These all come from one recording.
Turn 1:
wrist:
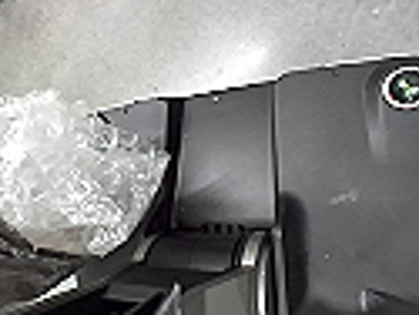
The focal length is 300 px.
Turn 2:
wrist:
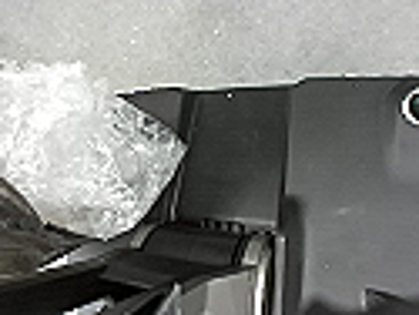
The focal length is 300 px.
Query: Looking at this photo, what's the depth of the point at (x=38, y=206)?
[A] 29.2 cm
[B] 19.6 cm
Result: A
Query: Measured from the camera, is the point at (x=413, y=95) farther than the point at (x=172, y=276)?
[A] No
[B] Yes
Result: B
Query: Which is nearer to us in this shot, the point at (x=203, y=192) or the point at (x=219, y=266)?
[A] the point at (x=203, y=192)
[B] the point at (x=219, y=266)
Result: B
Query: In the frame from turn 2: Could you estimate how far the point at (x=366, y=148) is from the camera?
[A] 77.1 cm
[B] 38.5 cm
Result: B
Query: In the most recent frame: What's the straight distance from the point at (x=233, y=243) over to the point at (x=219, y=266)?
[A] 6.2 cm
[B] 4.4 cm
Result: B
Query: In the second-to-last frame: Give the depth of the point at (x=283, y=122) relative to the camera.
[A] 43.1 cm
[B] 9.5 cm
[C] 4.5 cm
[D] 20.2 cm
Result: A
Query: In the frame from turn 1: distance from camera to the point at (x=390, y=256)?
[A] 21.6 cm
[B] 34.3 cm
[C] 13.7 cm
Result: B
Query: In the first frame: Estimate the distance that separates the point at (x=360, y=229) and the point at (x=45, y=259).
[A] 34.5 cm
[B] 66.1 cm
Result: A
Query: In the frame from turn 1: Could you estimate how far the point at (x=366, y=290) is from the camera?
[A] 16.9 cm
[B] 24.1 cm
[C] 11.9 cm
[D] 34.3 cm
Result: D
